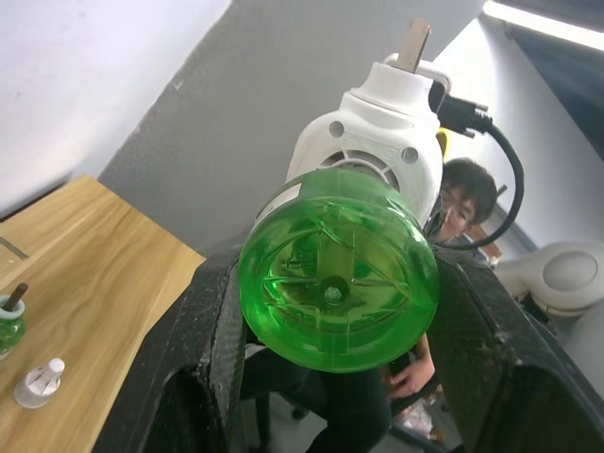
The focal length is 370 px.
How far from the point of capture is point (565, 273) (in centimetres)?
27.2

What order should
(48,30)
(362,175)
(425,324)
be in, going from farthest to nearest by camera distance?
(48,30), (362,175), (425,324)

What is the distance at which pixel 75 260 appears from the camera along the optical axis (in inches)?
17.19

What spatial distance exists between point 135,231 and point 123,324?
0.186 metres

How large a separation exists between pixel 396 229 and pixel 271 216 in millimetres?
27

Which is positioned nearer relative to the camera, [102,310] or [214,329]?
[214,329]

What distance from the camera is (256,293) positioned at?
3.42 inches

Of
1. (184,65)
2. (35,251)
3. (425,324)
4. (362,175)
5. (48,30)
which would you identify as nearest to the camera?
(425,324)

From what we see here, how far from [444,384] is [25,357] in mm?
368

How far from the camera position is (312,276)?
0.087 meters

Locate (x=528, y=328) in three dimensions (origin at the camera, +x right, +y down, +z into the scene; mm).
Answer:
(38, 17, 62)

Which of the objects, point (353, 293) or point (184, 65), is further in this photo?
point (184, 65)

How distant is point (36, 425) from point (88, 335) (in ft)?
0.326

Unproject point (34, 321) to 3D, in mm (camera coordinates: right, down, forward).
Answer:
(-248, 91, 347)

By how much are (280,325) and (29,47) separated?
26.8cm

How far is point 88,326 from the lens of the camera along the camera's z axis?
385 millimetres

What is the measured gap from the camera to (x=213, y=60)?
68.8cm

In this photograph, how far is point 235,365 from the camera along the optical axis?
0.247 feet

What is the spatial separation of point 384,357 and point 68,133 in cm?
45.9

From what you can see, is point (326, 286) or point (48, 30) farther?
point (48, 30)

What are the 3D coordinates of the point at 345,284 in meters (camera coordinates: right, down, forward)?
(0.010, 0.014, 0.086)

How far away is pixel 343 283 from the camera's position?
8.6cm

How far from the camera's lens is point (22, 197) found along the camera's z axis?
432mm
